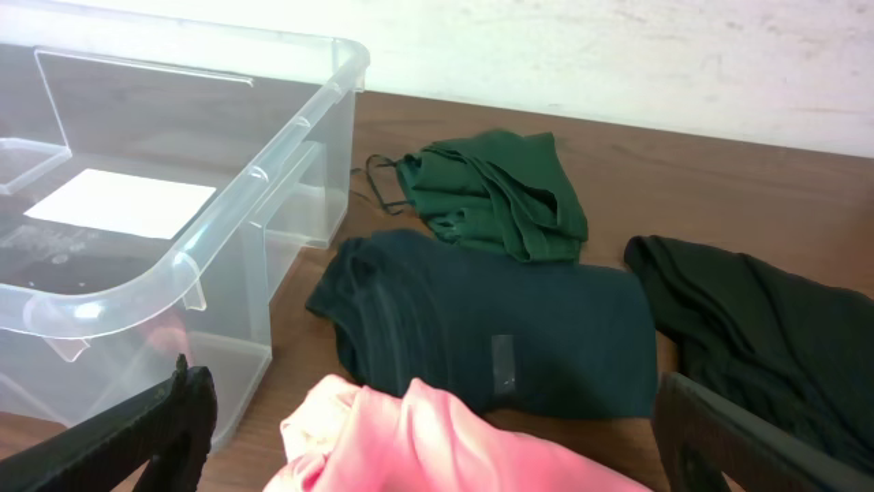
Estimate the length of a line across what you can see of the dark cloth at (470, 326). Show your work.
Actual size ≈ 21.7 cm
Edge pixels: (310, 296), (655, 361)
Size in the image = √((655 − 310)² + (361 − 296)²) = 351 px
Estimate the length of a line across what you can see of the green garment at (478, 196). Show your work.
Actual size ≈ 13.6 cm
Edge pixels: (406, 196), (575, 196)
Size in the image = 575 − 406 = 169 px
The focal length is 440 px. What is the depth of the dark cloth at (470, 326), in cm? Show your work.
Depth = focal length × actual size ÷ size in the image = 440 × 21.7 ÷ 351 = 27.2 cm
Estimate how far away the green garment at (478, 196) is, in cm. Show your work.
Depth = focal length × actual size ÷ size in the image = 440 × 13.6 ÷ 169 = 35.4 cm
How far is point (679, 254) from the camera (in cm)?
32.1
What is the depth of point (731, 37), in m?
0.521
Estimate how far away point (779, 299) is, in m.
0.294
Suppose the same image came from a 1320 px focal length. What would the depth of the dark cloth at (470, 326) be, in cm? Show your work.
Depth = focal length × actual size ÷ size in the image = 1320 × 21.7 ÷ 351 = 81.6 cm
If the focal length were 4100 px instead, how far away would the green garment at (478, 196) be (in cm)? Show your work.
Depth = focal length × actual size ÷ size in the image = 4100 × 13.6 ÷ 169 = 329.9 cm
